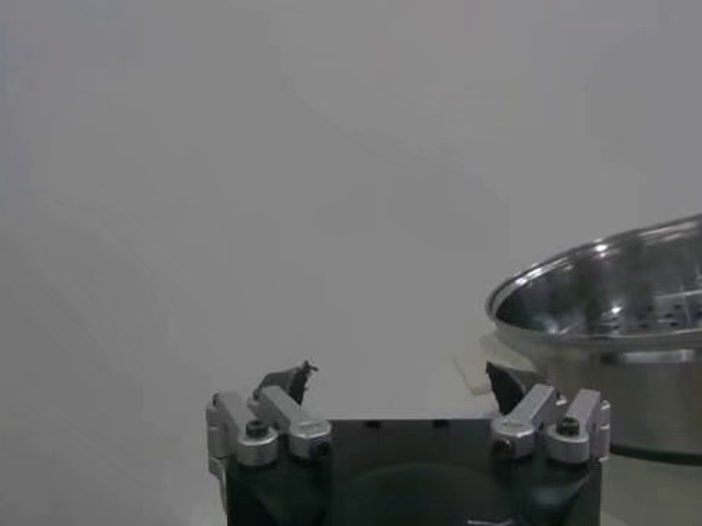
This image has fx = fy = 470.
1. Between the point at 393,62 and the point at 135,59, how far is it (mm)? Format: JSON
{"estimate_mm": 322}
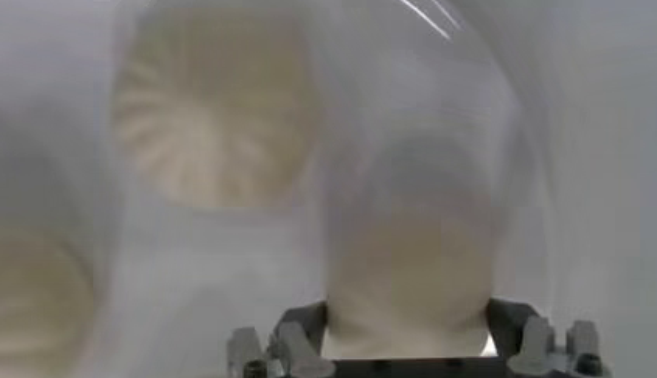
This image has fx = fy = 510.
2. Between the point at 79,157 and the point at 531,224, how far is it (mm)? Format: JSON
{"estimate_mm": 204}
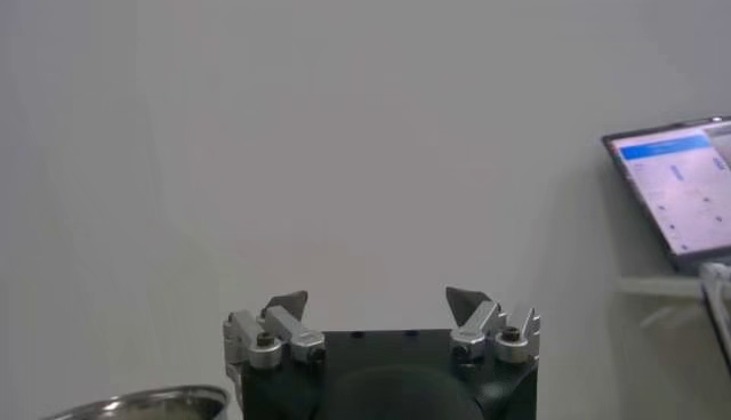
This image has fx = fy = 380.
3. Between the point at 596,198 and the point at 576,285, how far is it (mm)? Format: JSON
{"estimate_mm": 158}
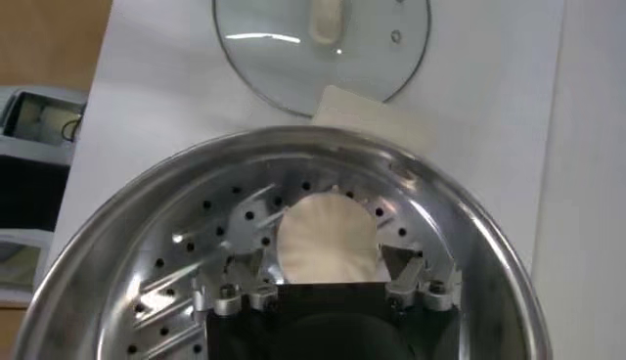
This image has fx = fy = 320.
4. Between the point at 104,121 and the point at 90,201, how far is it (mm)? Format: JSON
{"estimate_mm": 97}
